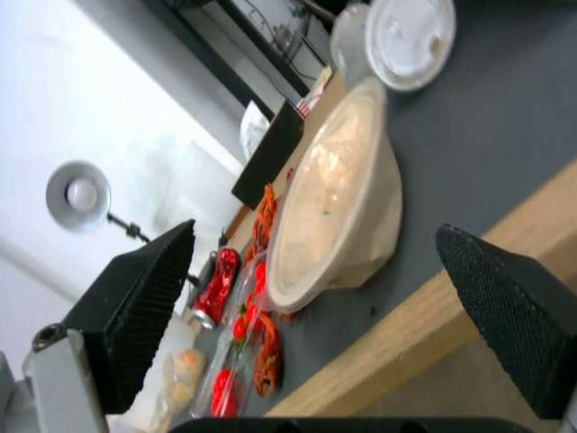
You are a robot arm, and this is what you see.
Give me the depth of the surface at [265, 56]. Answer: About 53.6 in.
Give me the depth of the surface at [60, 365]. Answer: About 2.5 in.
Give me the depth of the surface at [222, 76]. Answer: About 36.5 in.
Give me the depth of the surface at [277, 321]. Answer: About 14.5 in.
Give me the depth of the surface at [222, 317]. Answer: About 23.9 in.
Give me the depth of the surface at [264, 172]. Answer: About 31.0 in.
